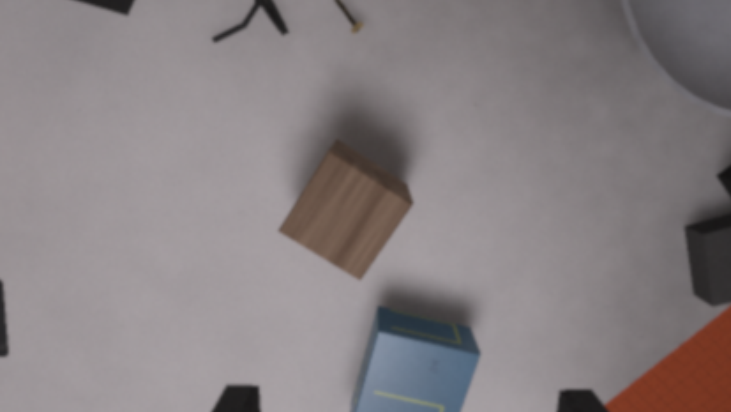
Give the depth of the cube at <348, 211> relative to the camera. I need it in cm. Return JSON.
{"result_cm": 22.4}

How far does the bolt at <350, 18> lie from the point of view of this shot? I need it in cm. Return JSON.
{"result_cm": 24.4}

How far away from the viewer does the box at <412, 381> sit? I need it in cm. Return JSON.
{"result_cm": 26.4}

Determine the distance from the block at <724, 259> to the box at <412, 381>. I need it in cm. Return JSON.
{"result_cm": 19.0}

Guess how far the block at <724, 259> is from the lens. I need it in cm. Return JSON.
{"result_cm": 25.8}

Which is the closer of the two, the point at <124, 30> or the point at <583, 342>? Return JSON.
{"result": "point at <124, 30>"}

